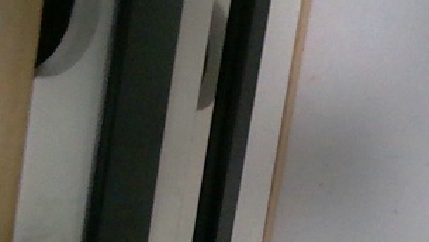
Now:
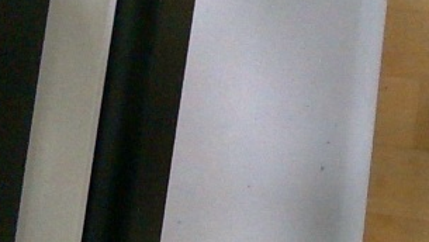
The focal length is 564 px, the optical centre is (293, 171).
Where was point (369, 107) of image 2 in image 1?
out of view
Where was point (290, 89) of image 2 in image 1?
out of view
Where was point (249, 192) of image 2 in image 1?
out of view
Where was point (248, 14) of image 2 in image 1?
out of view
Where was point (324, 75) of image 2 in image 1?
out of view
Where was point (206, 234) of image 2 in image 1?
out of view
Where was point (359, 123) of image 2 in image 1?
out of view
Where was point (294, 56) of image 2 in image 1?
out of view
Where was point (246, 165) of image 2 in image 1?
out of view
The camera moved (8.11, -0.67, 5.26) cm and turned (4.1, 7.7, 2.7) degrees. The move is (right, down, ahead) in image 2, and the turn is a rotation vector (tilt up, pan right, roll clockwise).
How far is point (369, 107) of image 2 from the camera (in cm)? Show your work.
In image 1: out of view, so can't triangulate
Estimated depth ≈ 24.1 cm
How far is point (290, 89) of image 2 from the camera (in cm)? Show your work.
In image 1: out of view, so can't triangulate
Estimated depth ≈ 24.4 cm
